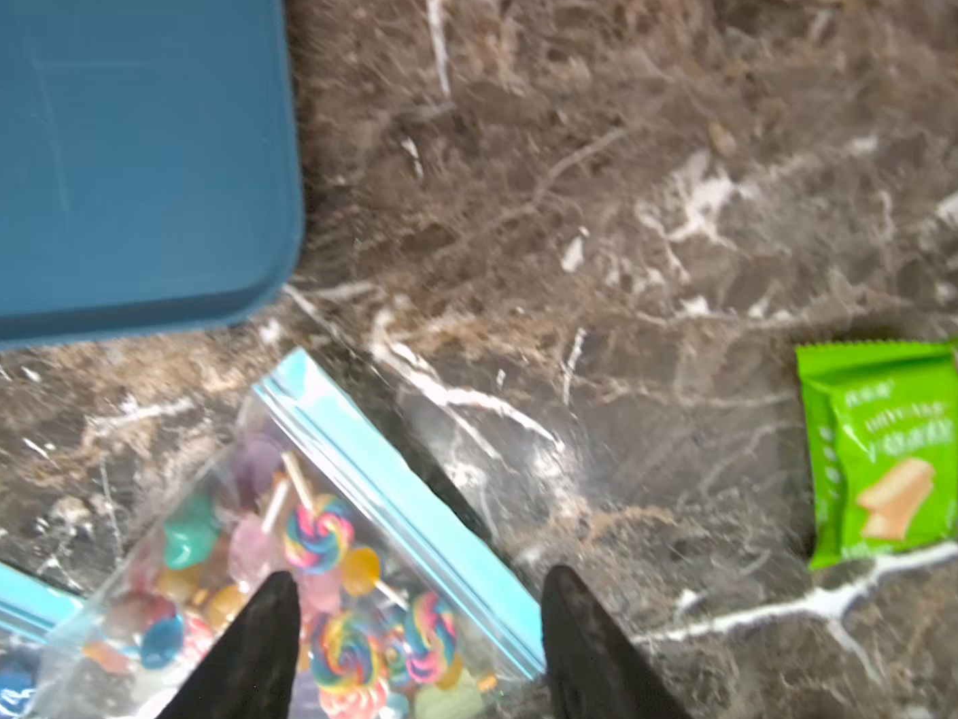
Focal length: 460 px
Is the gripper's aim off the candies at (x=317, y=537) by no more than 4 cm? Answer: no
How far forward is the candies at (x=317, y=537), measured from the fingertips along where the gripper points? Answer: 5.7 cm
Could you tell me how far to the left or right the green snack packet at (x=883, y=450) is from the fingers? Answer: right: 15.6 cm
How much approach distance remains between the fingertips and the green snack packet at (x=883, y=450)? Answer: 6.0 cm
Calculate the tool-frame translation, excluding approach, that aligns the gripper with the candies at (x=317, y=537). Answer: left: 3.8 cm, down: 5.1 cm
